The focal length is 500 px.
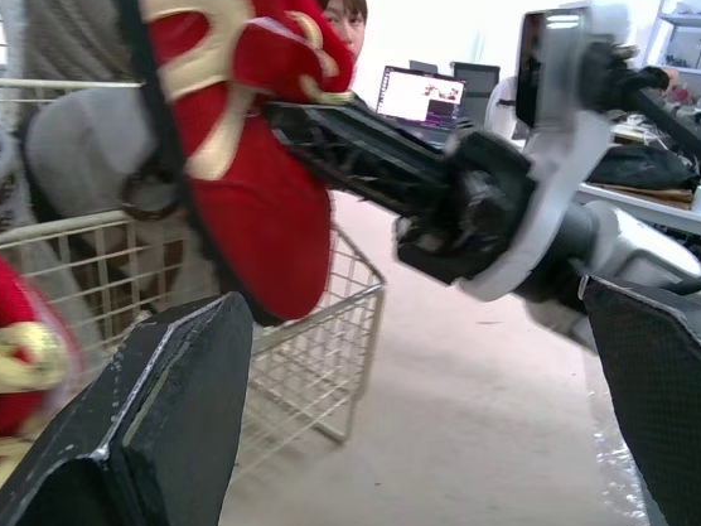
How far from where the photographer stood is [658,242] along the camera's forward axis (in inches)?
8.42

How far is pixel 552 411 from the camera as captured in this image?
0.332 meters

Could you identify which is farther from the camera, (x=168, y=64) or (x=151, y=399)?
(x=168, y=64)

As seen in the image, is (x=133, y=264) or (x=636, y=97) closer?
(x=636, y=97)

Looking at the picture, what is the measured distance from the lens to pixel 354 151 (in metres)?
0.186

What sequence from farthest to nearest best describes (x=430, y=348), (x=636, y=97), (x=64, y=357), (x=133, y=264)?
(x=430, y=348)
(x=133, y=264)
(x=636, y=97)
(x=64, y=357)

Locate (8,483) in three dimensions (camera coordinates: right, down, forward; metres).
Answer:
(-0.037, 0.024, 0.055)

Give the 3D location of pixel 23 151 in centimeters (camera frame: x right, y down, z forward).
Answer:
(-12.3, -4.2, 19.0)

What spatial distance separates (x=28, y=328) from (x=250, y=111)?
0.105 metres

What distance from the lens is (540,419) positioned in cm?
32.3

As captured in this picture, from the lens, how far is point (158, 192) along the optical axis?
0.196 meters

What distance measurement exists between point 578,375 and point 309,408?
0.699ft

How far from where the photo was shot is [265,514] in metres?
0.233

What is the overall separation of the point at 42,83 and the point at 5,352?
0.164 meters

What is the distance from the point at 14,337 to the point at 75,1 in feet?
0.597

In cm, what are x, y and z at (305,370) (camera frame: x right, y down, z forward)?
(-3.0, 7.2, 33.5)

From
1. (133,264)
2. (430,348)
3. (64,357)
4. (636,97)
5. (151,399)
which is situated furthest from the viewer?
(430,348)

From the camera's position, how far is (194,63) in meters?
0.166

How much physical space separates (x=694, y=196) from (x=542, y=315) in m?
1.228

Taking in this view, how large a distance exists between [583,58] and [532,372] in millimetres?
262

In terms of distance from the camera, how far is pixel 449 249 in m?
0.201

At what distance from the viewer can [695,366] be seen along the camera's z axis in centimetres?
6.5

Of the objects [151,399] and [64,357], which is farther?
[64,357]
